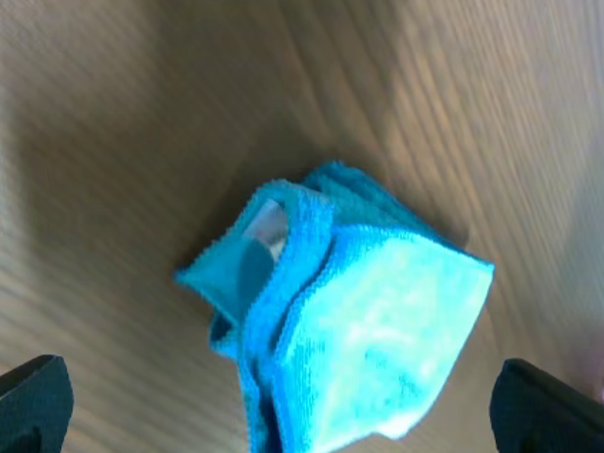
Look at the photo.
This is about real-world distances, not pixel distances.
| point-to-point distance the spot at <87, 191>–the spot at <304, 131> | 9.5cm. |
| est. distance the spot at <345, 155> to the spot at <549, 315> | 29.3cm. |
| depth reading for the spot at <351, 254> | 17.8cm. |
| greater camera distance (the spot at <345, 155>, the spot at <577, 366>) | The spot at <577, 366>. |
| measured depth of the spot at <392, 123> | 23.8cm. |
